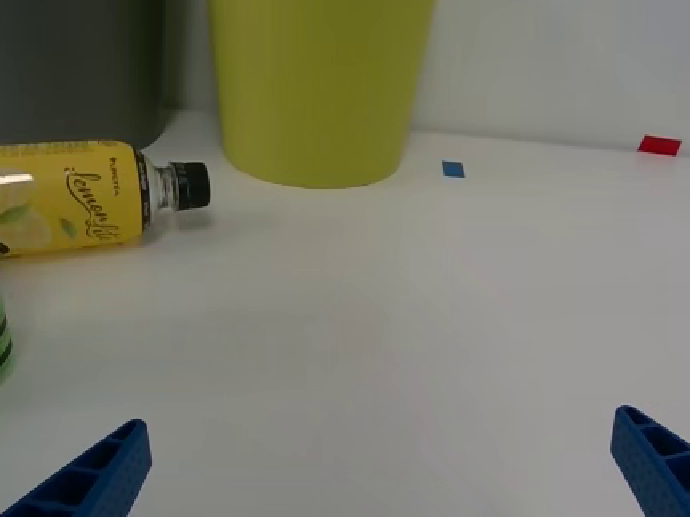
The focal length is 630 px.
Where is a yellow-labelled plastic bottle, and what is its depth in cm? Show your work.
Location: (48, 196)
Opposite edges: (102, 141), (105, 243)
Apparent span = sqrt((105 - 102)^2 + (243 - 141)^2) = 102 px
Actual span: about 6.1 cm
Depth = focal length * actual span / apparent span = 630 * 6.1 / 102 = 37.7 cm
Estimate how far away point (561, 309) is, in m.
0.393
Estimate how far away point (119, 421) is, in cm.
27.3
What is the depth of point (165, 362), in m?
0.309
